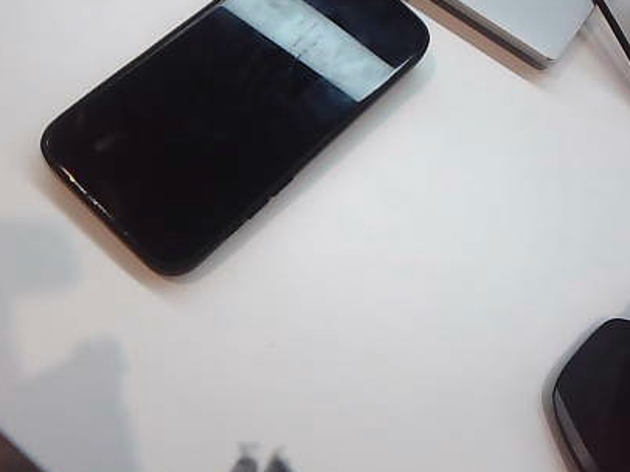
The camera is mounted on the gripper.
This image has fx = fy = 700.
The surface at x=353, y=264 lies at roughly 289 millimeters from the camera.
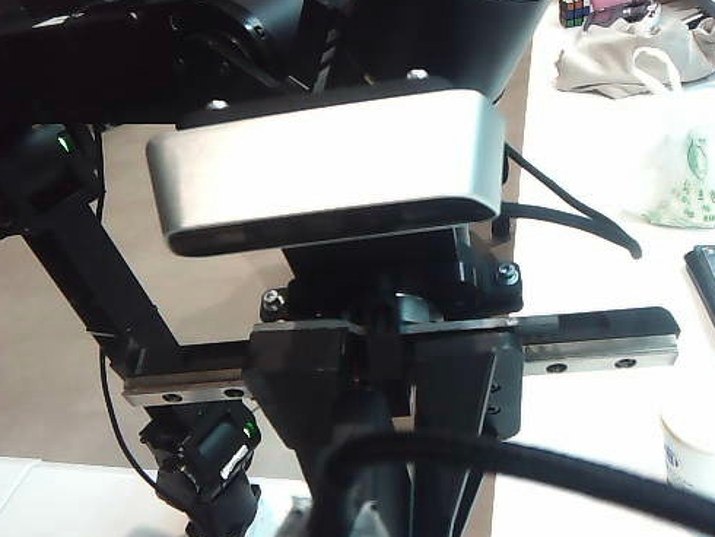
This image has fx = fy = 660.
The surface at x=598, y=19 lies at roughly 1426 millimeters from the camera.
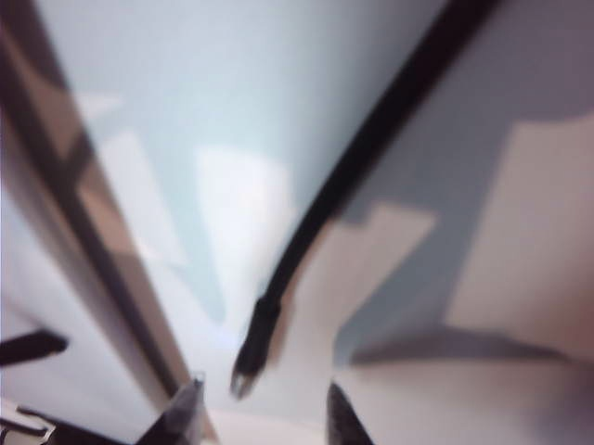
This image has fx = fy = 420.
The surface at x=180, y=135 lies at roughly 65 millimeters from the camera.
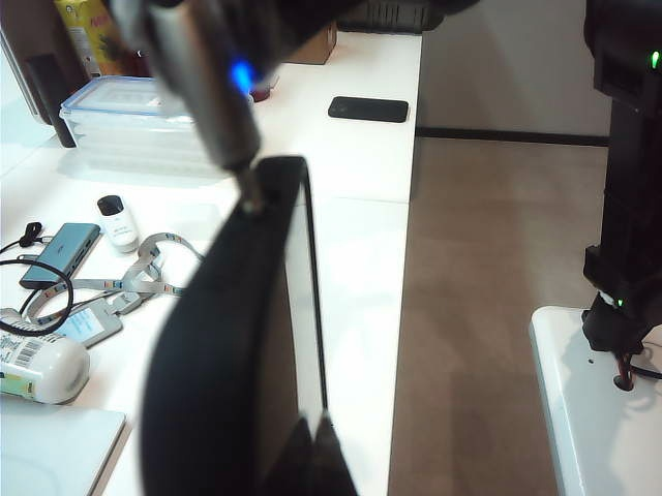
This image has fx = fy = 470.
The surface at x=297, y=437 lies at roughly 87 millimeters from the camera.
